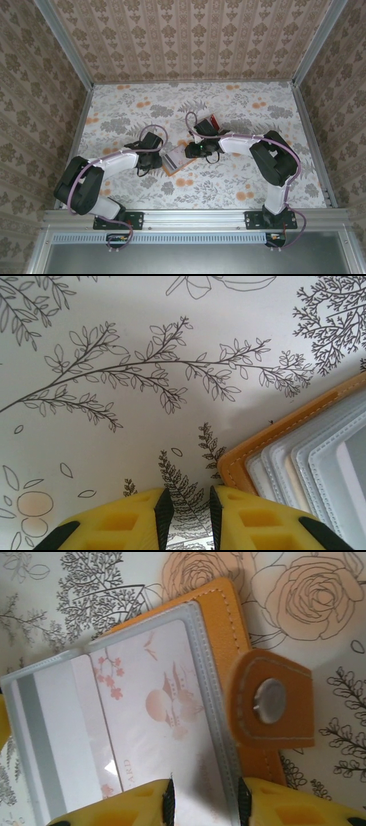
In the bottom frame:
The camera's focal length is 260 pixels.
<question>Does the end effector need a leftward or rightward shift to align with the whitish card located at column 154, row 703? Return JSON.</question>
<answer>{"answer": "left"}</answer>
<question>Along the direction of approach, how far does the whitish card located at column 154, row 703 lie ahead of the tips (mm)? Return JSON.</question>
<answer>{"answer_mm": 34}</answer>
